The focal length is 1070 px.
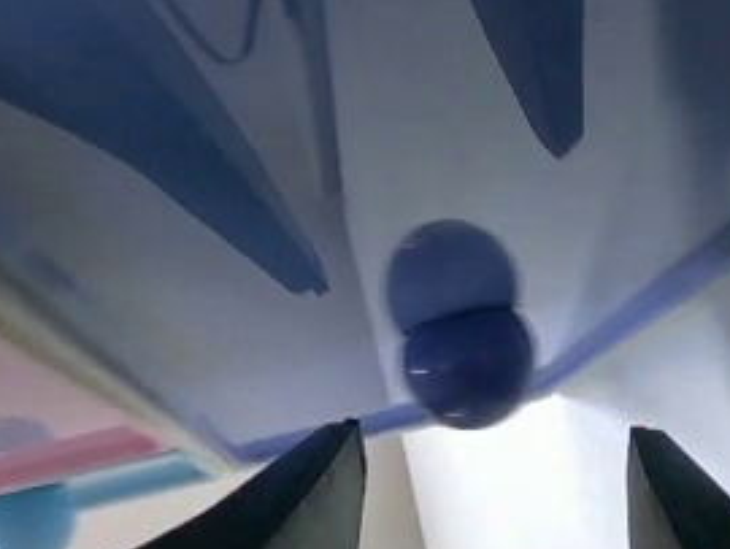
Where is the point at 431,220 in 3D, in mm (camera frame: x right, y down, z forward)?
(6, -5, 93)

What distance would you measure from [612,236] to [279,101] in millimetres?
57

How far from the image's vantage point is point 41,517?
207mm

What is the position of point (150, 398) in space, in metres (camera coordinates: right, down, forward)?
(-0.026, 0.016, 0.138)

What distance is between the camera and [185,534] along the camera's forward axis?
0.341 feet

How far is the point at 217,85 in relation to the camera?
61mm

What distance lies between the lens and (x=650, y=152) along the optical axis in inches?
3.39

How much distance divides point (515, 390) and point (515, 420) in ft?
0.652

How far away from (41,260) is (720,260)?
8.4 centimetres

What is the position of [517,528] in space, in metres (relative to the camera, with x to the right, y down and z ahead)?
(0.054, 0.089, 0.366)

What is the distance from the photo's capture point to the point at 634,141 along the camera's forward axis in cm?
8.3

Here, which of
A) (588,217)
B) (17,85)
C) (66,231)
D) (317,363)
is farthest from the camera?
(317,363)

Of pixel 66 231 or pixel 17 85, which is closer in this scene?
pixel 17 85

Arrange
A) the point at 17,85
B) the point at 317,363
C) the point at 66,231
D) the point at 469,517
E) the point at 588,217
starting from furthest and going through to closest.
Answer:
1. the point at 469,517
2. the point at 317,363
3. the point at 588,217
4. the point at 66,231
5. the point at 17,85

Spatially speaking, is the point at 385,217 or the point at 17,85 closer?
the point at 17,85

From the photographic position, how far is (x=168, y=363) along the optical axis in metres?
0.128

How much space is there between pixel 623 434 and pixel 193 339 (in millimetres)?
124

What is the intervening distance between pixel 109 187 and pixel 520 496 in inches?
11.57

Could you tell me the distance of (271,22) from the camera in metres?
0.055

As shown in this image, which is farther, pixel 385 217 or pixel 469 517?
pixel 469 517

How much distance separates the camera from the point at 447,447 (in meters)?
0.522

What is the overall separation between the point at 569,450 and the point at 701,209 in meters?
0.170

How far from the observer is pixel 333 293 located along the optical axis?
11.2 cm
